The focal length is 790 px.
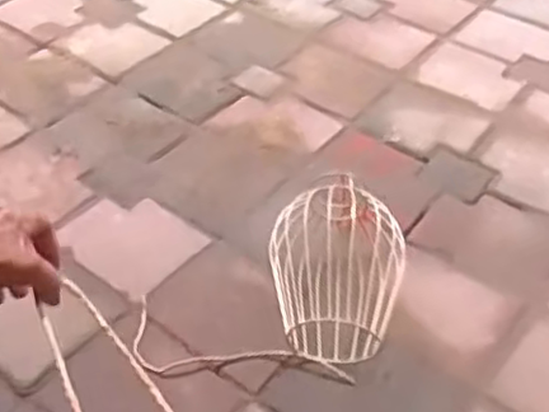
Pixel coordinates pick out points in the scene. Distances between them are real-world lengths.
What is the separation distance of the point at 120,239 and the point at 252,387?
31.7 cm

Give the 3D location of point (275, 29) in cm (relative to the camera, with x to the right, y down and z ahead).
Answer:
(-0.2, -39.5, 179.9)

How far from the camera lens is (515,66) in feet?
5.879

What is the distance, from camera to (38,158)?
1.346m

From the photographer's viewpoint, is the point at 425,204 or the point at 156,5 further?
the point at 156,5

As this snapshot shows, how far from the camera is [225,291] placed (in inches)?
46.93

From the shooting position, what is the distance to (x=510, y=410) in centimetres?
114.9

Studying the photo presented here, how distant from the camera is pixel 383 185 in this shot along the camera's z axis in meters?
1.460

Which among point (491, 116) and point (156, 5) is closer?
point (491, 116)

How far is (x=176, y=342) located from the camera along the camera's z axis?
1102 mm

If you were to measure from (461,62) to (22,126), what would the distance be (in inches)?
36.49

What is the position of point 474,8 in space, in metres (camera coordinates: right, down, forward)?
(0.450, -0.463, 1.966)

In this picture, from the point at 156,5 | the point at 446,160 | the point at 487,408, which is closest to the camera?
the point at 487,408

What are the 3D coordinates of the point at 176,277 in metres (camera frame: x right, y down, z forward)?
(-0.150, 0.108, 1.201)

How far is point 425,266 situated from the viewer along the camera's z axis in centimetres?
132.2

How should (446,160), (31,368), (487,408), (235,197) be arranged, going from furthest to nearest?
(446,160), (235,197), (487,408), (31,368)

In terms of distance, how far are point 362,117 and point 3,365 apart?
2.837ft

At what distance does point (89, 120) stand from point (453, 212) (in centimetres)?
65.4

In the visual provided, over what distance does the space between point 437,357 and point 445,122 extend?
574mm

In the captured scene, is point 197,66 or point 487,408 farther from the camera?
point 197,66

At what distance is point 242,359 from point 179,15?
0.945 m

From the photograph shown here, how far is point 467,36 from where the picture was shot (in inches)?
72.81

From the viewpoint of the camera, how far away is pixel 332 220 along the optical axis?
121.0 cm
